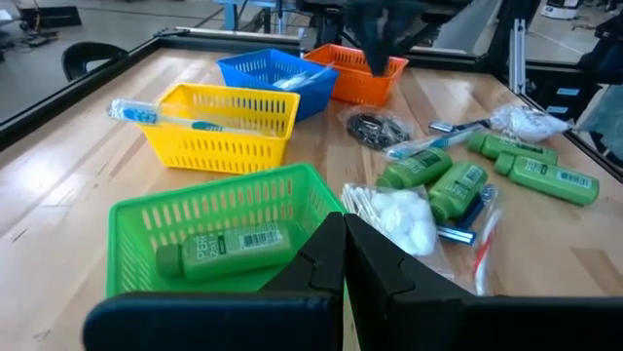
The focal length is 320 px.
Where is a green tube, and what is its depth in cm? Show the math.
Position in the image: (229, 250)
Endpoints: (228, 229), (236, 272)
Size in pixels = √((236 − 228)² + (272 − 229)²) = 44 px
Physical size ≈ 3.3 cm
Distance = focal length × physical size / size in pixels = 320 × 3.3 / 44 = 24.0 cm
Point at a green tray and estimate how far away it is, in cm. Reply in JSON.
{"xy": [147, 209], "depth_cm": 22.9}
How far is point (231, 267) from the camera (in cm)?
23.2
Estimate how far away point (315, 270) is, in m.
0.07
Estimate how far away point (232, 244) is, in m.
0.23
